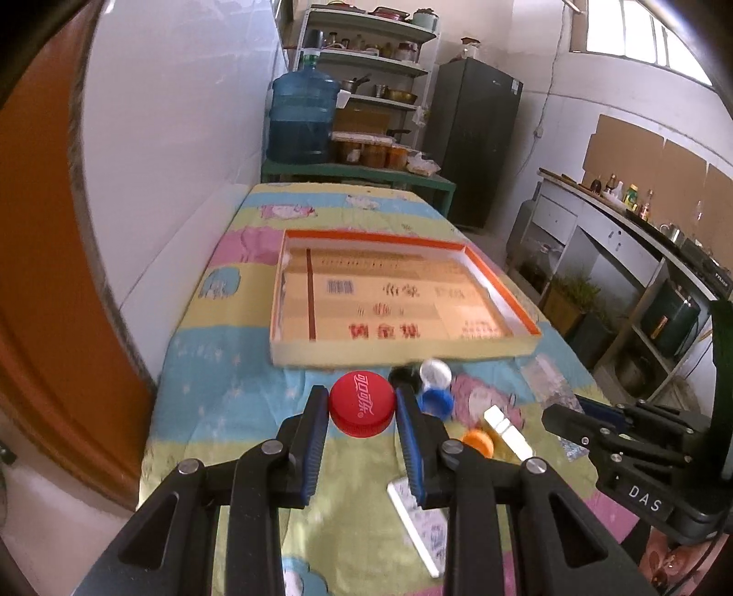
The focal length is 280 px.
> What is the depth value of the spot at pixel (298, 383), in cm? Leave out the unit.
22.5
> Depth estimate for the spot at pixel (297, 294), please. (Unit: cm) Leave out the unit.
31.0
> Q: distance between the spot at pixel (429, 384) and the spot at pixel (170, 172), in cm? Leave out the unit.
32.9
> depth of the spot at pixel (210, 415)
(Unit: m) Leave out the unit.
0.188
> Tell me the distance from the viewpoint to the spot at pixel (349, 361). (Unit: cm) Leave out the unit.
24.4
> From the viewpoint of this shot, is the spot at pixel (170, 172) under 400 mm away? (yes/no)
Yes
